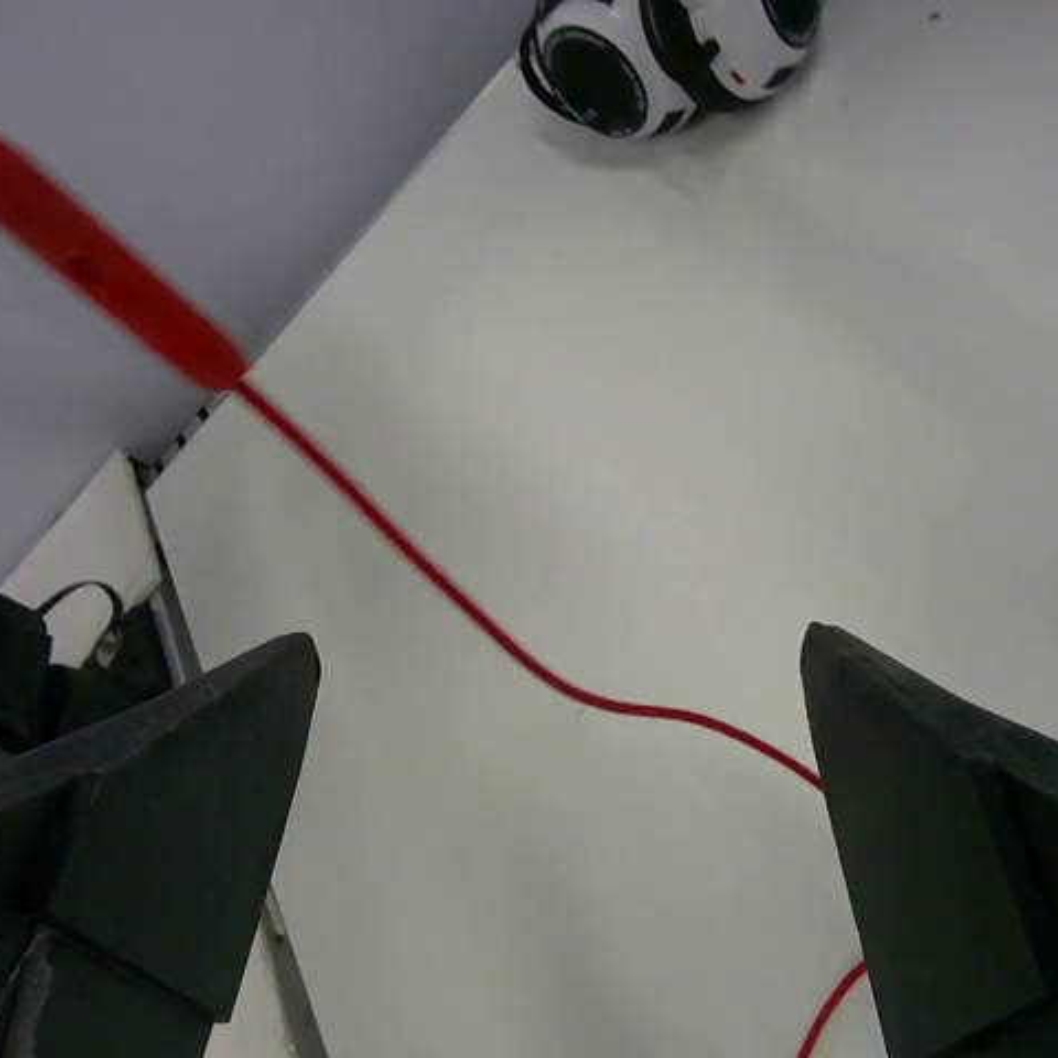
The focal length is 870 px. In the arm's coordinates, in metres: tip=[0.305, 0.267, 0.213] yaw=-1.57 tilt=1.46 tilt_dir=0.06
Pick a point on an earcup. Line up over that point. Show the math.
Earcup: at (684, 56)
Going straight down, the gripper lands at: (869, 850)
Offset right in the picture ~ -0.001 m
Offset up in the picture ~ 0.351 m
Picture right, in the arm's axes = (cos(yaw), sin(yaw)) = (cos(-1.57), sin(-1.57)) = (0.001, -1.000)
Picture up, in the arm's axes = (-sin(yaw), cos(yaw)) = (1.000, 0.001)
Move = offset right * picture right + offset up * picture up = -0.001 * (0.001, -1.000) + 0.351 * (1.000, 0.001) = (0.351, 0.001) m
New position = tip + move = (0.305, 0.267) + (0.351, 0.001) = (0.656, 0.268) m
Length of the move = sqrt(0.351**2 + 0.001**2) = 0.351 m
Already lined up (within 0.02 m)? 0.351 >= 0.02, so no
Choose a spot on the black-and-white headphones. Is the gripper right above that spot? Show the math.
Black-and-white headphones: at (624, 67)
Going straight down, the gripper lands at: (869, 850)
Offset right in the picture ~ -0.031 m
Offset up in the picture ~ 0.362 m
Picture right, in the arm's axes = (cos(yaw), sin(yaw)) = (cos(-1.57), sin(-1.57)) = (0.001, -1.000)
Picture up, in the arm's axes = (-sin(yaw), cos(yaw)) = (1.000, 0.001)
Move = offset right * picture right + offset up * picture up = -0.031 * (0.001, -1.000) + 0.362 * (1.000, 0.001) = (0.362, 0.031) m
New position = tip + move = (0.305, 0.267) + (0.362, 0.031) = (0.667, 0.298) m
Length of the move = sqrt(0.362**2 + 0.031**2) = 0.363 m
Lined up (within 0.02 m)? 0.363 >= 0.02, so no
